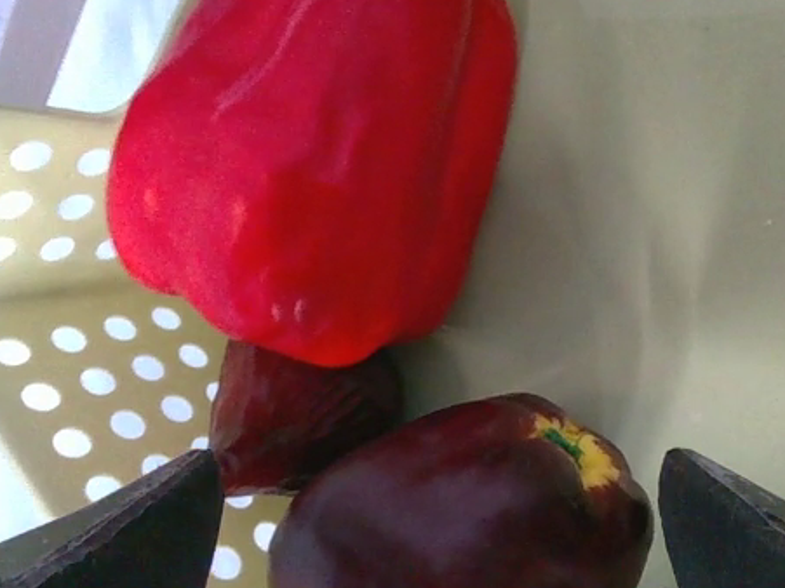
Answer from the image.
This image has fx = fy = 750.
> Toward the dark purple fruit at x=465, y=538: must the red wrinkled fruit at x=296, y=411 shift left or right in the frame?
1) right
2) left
1
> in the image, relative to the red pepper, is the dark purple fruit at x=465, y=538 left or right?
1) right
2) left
1
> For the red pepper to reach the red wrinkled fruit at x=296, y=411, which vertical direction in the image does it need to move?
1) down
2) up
1
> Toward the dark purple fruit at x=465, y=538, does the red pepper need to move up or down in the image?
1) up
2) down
2
